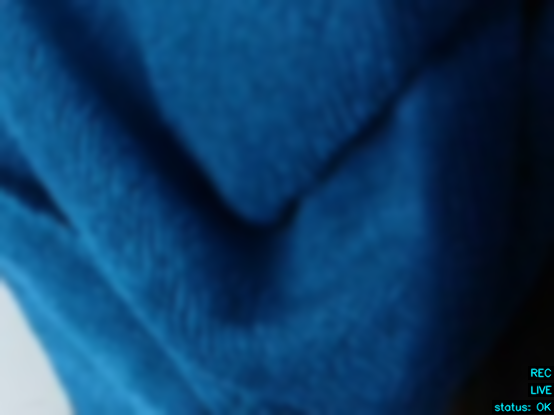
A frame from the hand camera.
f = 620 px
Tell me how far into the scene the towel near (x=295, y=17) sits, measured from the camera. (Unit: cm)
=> 5.3 centimeters
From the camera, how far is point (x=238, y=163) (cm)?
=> 7.0 centimeters
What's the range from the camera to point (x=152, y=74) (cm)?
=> 7.4 centimeters
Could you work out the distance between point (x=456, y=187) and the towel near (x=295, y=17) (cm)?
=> 2.1 centimeters
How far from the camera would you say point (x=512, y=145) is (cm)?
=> 5.5 centimeters
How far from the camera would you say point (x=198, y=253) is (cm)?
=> 7.0 centimeters
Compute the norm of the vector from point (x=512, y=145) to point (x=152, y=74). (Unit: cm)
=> 4.4 centimeters
